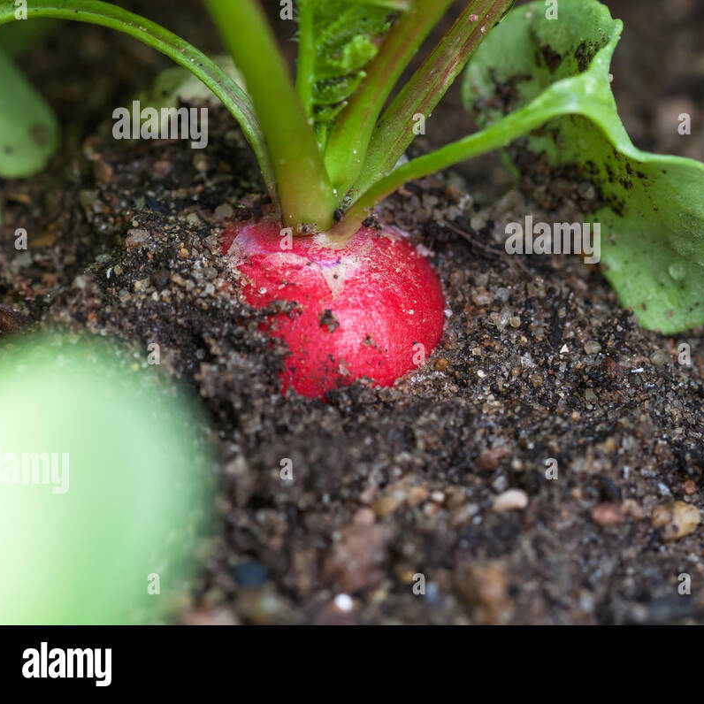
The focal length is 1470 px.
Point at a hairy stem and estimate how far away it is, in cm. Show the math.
Pixel: (468, 148)
Edge pixels: (330, 233), (587, 83)
Apparent span = sqrt((587 - 330)**2 + (233 - 83)**2) = 298 px
True span ~ 3.1 cm
Distance from the camera = focal length * true span / apparent span = 1470 * 3.1 / 298 = 15.3 cm
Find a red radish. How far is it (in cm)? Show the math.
Pixel: (340, 302)
Edge pixels: (225, 248), (434, 344)
Apparent span = sqrt((434 - 225)**2 + (344 - 248)**2) = 230 px
True span ~ 2.6 cm
Distance from the camera = focal length * true span / apparent span = 1470 * 2.6 / 230 = 16.6 cm
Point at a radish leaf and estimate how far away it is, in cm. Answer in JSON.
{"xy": [592, 145], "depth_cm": 17.6}
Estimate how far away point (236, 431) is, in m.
0.157
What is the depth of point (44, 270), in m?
0.179
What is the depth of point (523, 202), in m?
0.191
